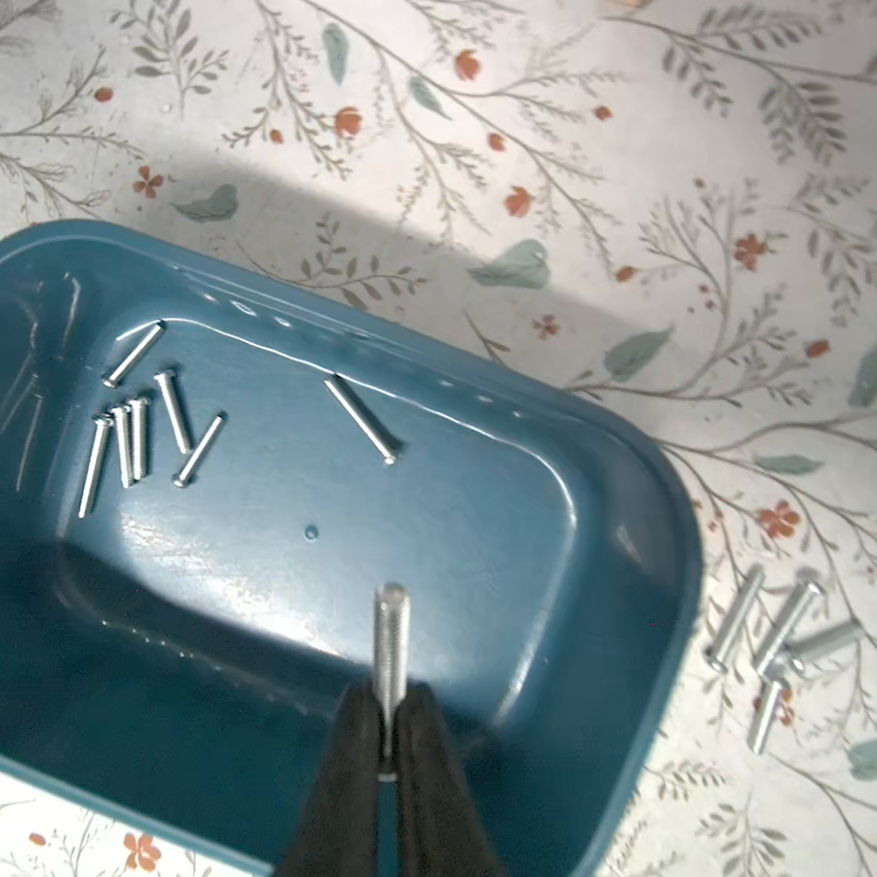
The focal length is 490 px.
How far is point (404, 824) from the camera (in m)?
0.065
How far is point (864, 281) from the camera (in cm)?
20.5
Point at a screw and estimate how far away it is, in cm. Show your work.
Pixel: (154, 333)
Edge pixels: (106, 386), (164, 324)
Apparent span = √((164 - 106)² + (386 - 324)²) = 85 px
Physical span ≈ 3.4 cm
Depth = focal length · physical span / apparent span = 490 · 3.4 / 85 = 19.6 cm
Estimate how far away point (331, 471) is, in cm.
21.2
